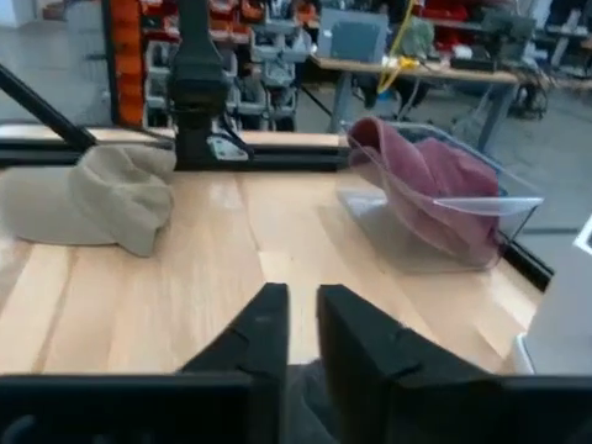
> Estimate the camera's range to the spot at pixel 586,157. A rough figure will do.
Approx. 365 centimeters
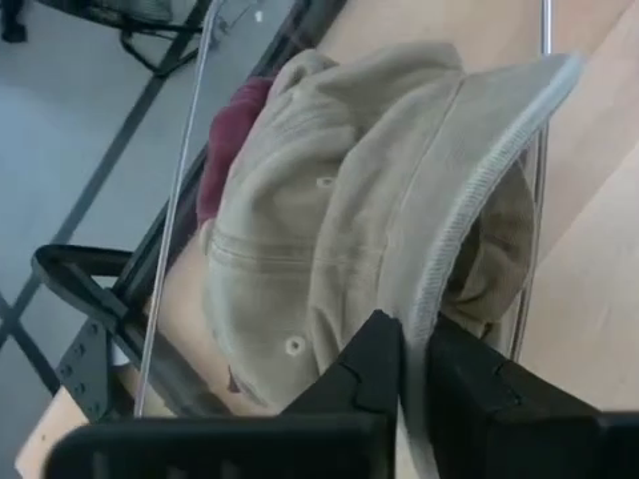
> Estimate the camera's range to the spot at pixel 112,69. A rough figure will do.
Approx. 148 centimeters
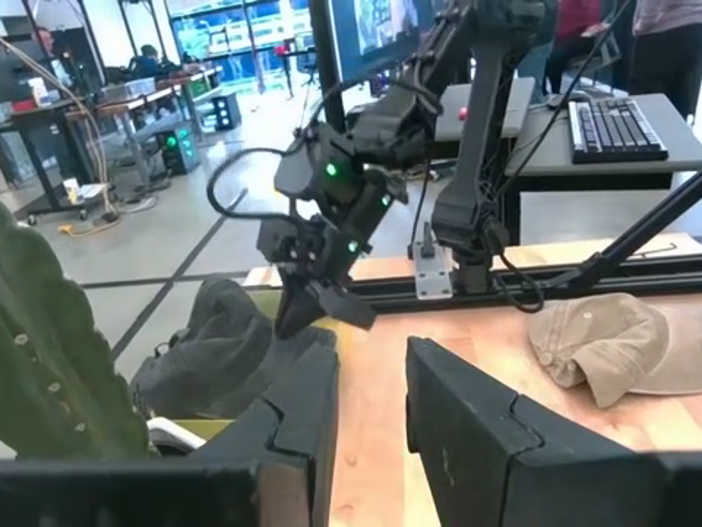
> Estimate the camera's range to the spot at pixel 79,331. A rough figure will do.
Approx. 24 centimeters
